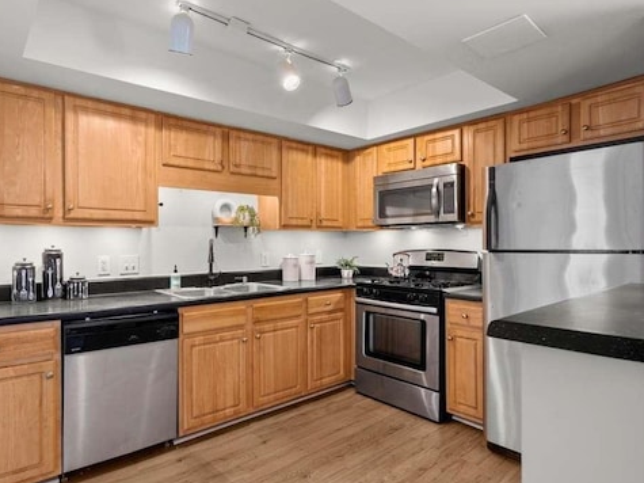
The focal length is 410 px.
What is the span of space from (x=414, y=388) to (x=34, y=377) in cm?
249

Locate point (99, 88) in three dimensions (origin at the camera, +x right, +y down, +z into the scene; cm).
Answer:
(-136, -93, 243)

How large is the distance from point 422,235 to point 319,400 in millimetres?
1771

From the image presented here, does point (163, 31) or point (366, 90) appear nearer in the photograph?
point (163, 31)

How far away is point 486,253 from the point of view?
2.74 m

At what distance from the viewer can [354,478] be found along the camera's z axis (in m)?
2.31

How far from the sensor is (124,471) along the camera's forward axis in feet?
7.54

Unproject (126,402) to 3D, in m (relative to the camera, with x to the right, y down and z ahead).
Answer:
(-1.14, 0.94, 2.34)

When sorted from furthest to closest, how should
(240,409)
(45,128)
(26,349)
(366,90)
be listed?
1. (366,90)
2. (240,409)
3. (45,128)
4. (26,349)

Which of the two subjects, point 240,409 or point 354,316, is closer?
point 240,409

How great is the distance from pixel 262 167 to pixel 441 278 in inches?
73.5

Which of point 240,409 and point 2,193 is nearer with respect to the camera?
point 2,193

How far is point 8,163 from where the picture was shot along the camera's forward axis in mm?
2239

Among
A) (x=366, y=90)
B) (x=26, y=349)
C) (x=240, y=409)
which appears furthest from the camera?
(x=366, y=90)

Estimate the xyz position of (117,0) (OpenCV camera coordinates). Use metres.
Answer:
(-1.12, -1.32, 2.18)

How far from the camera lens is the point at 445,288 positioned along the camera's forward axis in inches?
126

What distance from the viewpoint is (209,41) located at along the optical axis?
2668 millimetres

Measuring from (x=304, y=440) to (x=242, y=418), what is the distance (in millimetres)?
511

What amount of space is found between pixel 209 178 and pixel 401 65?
5.55 ft

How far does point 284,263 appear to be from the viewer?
152 inches

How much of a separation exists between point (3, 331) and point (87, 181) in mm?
1018

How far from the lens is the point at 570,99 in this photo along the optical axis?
9.19ft

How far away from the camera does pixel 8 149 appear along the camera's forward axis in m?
2.24
